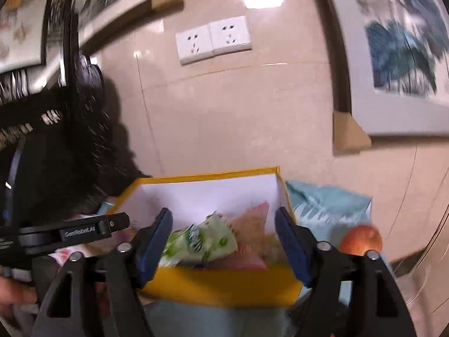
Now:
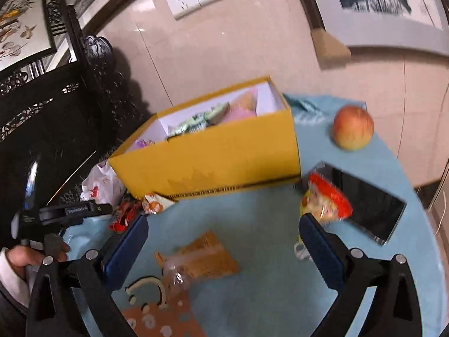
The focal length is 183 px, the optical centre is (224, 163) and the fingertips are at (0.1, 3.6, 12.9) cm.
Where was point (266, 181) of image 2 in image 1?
[257, 307]
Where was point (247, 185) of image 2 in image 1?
[235, 307]
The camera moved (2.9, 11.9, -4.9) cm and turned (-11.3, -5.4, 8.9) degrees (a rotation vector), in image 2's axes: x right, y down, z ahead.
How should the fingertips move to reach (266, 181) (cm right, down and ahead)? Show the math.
In image 1: (257, 307)
Lens distortion: too large to triangulate
Depth by eye ~ 26.8 cm
Right of the camera ~ 6.3 cm
Down from the camera ~ 2.7 cm
From the fingertips = (right, down, depth) - fingertips = (6.3, 2.7, 26.8) - (0.1, 3.6, 12.9) = (6.2, -0.9, 13.9) cm
Would the fingertips close on that exact spot? no
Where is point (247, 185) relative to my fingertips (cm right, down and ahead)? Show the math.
In image 1: (235, 307)
Lens distortion: too large to triangulate
Depth by eye ~ 27.7 cm
Right of the camera = (x - centre x) * depth / focal length = (247 - 224) * 27.7 / 183 = 3.5 cm
Down from the camera = (y - centre y) * depth / focal length = (185 - 163) * 27.7 / 183 = 3.3 cm
From the fingertips = (right, down, depth) - fingertips = (3.5, 3.3, 27.7) - (0.1, 3.6, 12.9) = (3.4, -0.3, 14.8) cm
Would the fingertips close on that exact spot? no
